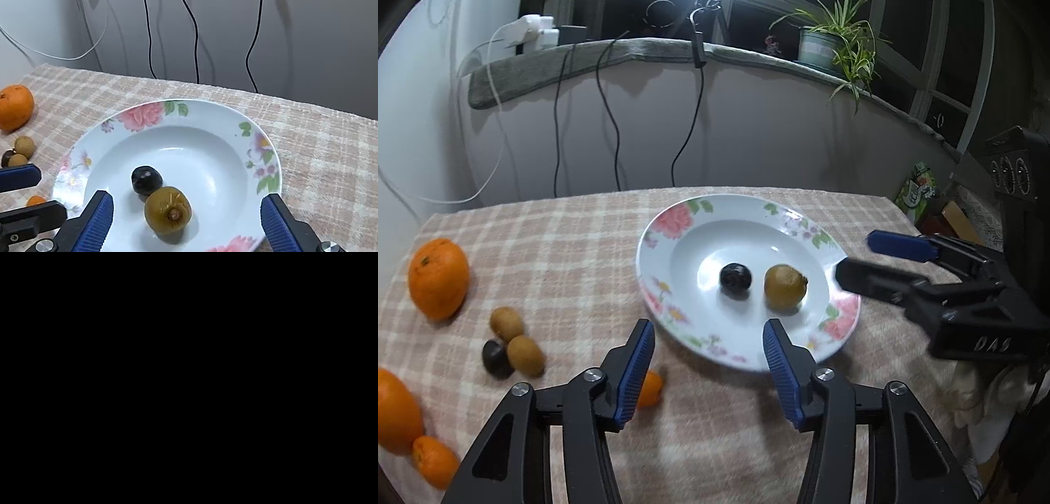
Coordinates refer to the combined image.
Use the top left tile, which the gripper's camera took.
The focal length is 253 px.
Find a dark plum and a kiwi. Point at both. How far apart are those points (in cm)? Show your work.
Dark plum: pixel (147, 180), depth ≈ 18.9 cm
Kiwi: pixel (167, 209), depth ≈ 15.5 cm
Difference in the image plane ≈ 2.1 cm
Depth difference = 18.9 − 15.5 = 3.4 cm
Total distance = √(difference in the image plane² + depth difference²) = √(2.1² + 3.4²) = 4.0 cm
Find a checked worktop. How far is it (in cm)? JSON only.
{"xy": [367, 167], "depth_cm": 18.8}
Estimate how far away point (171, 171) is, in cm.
21.5
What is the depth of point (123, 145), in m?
0.231
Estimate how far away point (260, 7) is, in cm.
36.6
